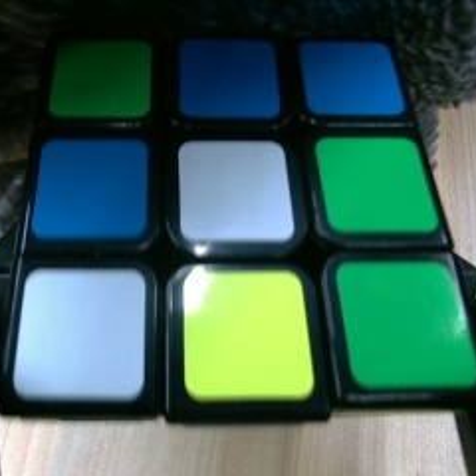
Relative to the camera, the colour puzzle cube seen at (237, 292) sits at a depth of 68 mm.
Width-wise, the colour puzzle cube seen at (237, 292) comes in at 73 mm.
